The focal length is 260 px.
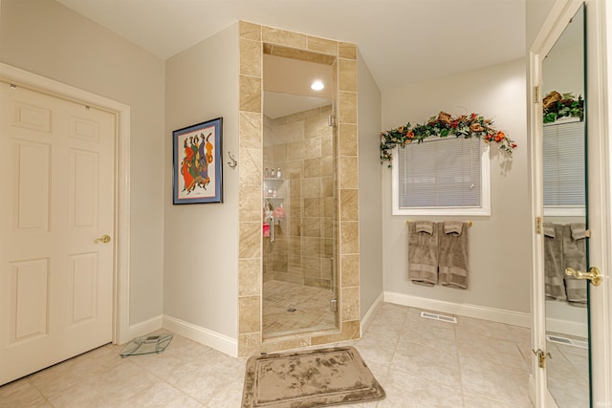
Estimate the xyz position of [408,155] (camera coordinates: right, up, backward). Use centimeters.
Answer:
(128, 61, -319)

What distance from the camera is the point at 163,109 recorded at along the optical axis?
2.67m

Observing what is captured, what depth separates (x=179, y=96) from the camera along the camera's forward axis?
2.55 meters

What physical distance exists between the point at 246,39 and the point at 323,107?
1.25 metres

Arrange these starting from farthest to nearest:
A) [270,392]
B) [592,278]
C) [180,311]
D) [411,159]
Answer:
[411,159], [180,311], [270,392], [592,278]

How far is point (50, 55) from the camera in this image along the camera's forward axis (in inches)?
75.0

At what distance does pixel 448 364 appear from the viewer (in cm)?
197

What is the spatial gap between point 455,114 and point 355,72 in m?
1.37

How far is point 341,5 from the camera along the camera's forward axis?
6.47 feet

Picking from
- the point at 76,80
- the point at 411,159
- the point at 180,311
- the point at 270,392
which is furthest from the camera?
the point at 411,159

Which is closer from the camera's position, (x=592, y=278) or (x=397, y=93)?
(x=592, y=278)

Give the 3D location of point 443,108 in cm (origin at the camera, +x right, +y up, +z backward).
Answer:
(163, 113, -303)

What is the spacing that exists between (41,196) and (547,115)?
131 inches

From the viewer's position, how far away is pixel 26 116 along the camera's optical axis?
1830 mm

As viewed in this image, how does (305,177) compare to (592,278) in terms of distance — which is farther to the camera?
(305,177)

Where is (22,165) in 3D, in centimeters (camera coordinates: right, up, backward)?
(-201, 27, -181)

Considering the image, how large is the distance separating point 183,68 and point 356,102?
1.74 metres

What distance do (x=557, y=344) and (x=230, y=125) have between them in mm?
2523

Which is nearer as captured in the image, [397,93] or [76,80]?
[76,80]

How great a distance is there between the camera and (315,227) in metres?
3.64

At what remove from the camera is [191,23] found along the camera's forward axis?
2152 mm

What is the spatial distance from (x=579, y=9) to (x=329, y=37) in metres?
1.77

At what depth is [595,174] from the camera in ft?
3.13
